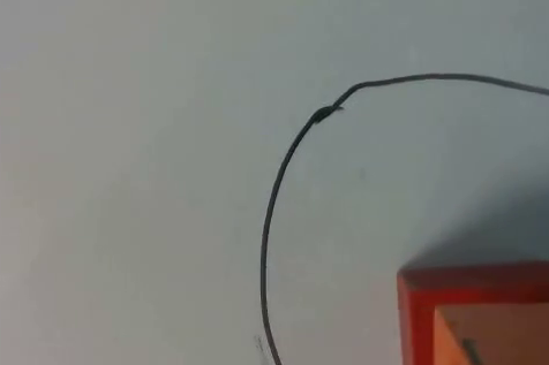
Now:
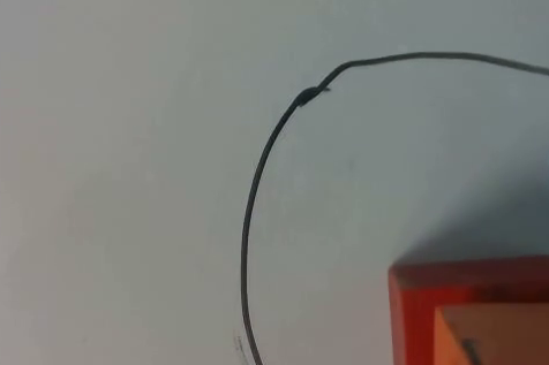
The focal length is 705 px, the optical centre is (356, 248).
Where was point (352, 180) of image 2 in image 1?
[364, 191]
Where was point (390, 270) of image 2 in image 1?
[399, 273]
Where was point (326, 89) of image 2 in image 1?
[340, 107]
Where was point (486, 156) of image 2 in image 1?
[488, 168]
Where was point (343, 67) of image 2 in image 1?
[356, 87]
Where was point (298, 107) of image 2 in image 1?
[313, 125]
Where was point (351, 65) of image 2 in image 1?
[364, 85]
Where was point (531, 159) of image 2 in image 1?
[530, 171]
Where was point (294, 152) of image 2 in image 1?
[310, 165]
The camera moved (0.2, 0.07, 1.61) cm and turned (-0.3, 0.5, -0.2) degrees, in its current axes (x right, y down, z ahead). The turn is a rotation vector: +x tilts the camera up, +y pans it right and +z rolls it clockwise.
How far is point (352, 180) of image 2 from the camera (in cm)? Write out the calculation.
Match in image 1: (364, 191)
Lens distortion: small
With the camera's turn undone = (364, 191) rotated by (0.3, -0.5, 0.2) degrees = (358, 187)
Shift in y = 187 - 180 = 7 px, too small to triangulate
Estimated depth ≈ 21.6 cm
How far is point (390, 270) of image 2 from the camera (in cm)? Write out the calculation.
Match in image 1: (399, 273)
Lens distortion: small
With the camera's turn undone = (399, 273) rotated by (0.3, -0.5, 0.2) degrees = (393, 269)
Shift in x = 393 - 390 = 3 px, too small to triangulate
Estimated depth ≈ 20.8 cm
